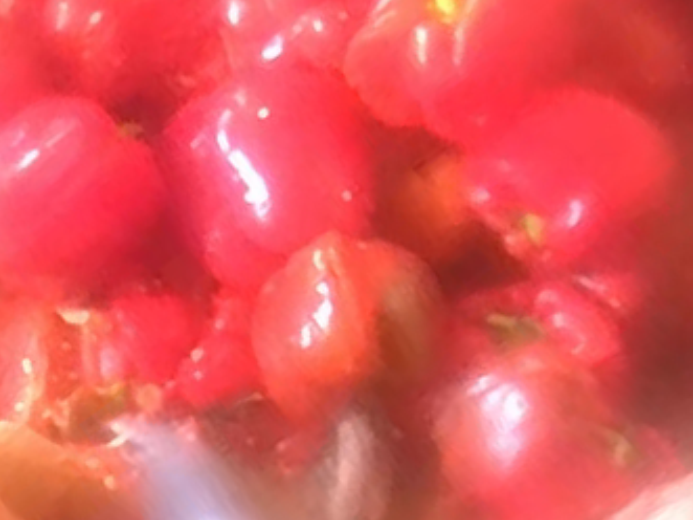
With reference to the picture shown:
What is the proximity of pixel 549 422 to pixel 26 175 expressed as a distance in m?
0.285

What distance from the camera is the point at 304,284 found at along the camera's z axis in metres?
0.608

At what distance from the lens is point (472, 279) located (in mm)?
667

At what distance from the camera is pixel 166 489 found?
0.656m

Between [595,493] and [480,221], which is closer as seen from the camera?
[595,493]

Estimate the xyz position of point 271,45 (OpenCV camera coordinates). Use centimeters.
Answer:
(-4.2, -11.9, 67.5)

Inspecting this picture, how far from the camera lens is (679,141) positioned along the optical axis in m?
0.698

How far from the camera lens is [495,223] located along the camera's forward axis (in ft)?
2.171

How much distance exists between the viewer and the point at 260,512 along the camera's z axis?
2.137ft

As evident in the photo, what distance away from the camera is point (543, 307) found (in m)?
0.657

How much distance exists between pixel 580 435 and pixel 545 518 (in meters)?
0.040

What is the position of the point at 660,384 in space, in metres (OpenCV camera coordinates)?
(0.160, 0.064, 0.667)

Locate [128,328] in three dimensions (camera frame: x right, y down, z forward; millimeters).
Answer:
(-118, 37, 656)

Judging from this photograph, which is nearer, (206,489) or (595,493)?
(595,493)

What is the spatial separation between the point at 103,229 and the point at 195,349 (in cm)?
8.2

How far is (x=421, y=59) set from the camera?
0.612 metres

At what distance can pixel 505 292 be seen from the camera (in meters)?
0.663

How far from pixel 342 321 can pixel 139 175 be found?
0.132 m

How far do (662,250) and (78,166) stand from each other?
316mm

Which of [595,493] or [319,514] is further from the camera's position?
[319,514]

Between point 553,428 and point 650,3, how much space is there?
0.891 feet
